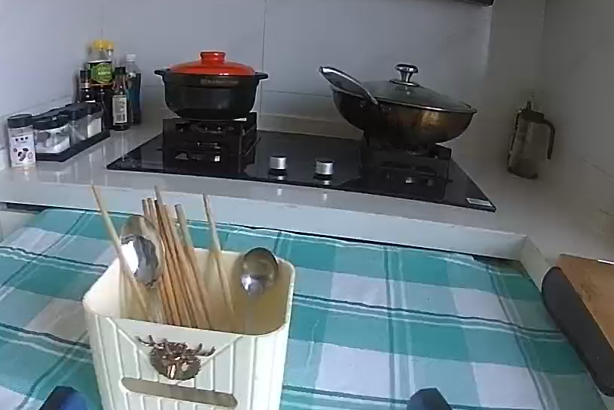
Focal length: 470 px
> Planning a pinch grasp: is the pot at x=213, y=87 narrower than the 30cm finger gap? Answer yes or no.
Yes
